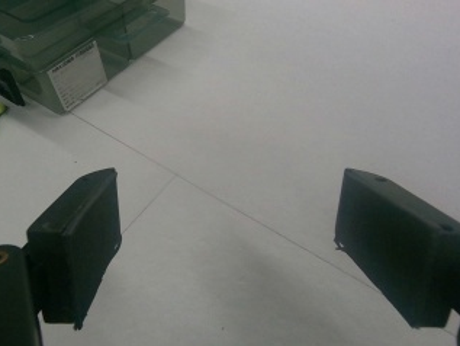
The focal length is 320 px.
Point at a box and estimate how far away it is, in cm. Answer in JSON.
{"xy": [48, 47], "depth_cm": 15.9}
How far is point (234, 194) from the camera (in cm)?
15.5
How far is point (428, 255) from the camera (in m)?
0.066
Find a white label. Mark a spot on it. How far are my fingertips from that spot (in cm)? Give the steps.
Where the fingertips would meet: pixel (223, 192), depth ≈ 11.2 cm
White label: pixel (77, 76), depth ≈ 18.1 cm
Ahead = object depth - fingertip depth = 18.1 - 11.2 = 6.9 cm
Right of the fingertips ≈ -7.8 cm
Down from the fingertips ≈ -6.3 cm
Straight-line distance = √(ahead² + right² + down²) = √(6.9² + (-7.8)² + (-6.3)²) = 12.2 cm
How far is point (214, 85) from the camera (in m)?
0.204
